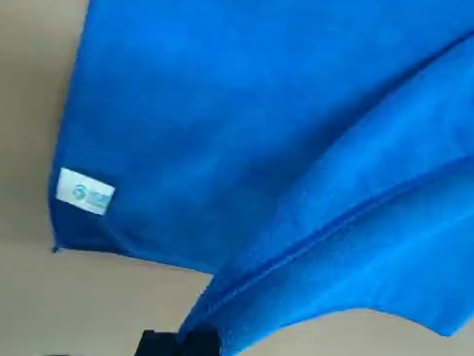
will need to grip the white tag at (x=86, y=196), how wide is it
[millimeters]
around 21 mm
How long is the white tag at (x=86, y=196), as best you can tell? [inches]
around 1.3 in
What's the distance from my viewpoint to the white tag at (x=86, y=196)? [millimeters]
around 249 mm
